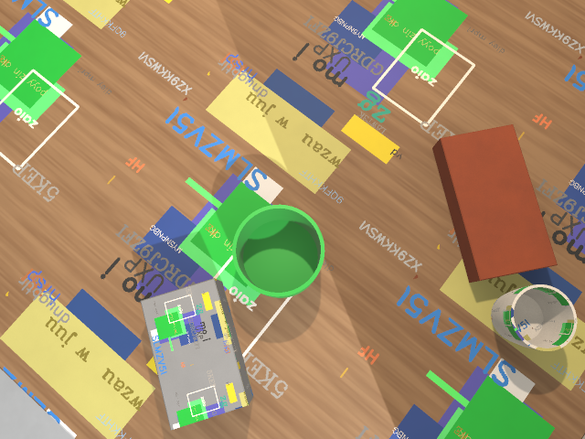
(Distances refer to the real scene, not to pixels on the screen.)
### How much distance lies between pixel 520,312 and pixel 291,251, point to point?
around 20.8 cm

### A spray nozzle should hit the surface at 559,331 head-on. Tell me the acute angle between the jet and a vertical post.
around 87 degrees

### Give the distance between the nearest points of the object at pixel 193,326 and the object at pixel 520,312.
around 21.6 cm

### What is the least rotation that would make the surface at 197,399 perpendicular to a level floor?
around 90 degrees

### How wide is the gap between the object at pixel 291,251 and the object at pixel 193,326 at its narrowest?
around 2.0 cm

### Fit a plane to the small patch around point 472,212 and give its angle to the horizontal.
around 0 degrees

